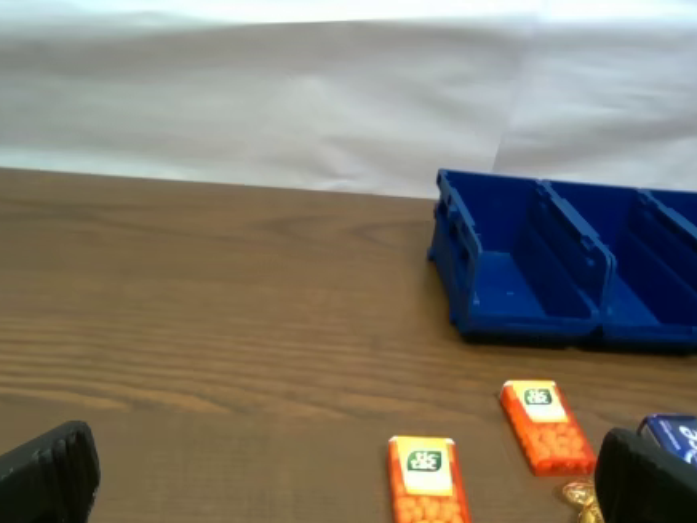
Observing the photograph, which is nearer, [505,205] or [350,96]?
[505,205]

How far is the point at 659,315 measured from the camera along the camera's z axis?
44.9cm

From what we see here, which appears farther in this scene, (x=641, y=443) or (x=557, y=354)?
(x=557, y=354)

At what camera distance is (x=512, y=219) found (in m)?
0.511

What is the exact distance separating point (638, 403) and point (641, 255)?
0.564 ft

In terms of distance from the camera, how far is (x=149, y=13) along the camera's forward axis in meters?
0.528

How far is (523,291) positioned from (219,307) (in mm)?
266

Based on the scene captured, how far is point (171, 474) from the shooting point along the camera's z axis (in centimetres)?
27.8

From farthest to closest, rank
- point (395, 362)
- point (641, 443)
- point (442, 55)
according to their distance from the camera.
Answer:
point (442, 55) → point (395, 362) → point (641, 443)

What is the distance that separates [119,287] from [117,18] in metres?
0.298

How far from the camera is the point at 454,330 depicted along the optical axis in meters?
0.416

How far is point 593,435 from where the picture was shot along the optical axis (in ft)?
1.093

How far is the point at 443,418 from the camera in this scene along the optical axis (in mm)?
334

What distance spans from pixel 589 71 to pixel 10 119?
0.648 m

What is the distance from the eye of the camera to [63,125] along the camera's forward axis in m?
0.587

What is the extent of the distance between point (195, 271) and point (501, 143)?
0.373 meters

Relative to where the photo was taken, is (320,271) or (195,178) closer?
(320,271)

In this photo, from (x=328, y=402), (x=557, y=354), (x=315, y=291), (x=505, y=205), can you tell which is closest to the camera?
(x=328, y=402)

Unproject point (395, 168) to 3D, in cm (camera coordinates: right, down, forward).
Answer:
(5.5, -10.9, 61.5)

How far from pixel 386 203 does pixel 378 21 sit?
0.644 ft

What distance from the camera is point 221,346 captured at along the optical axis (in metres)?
0.370

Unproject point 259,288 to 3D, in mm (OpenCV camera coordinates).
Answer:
(-75, 23, 438)

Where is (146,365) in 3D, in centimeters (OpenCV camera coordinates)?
(-13.7, 7.0, 34.6)
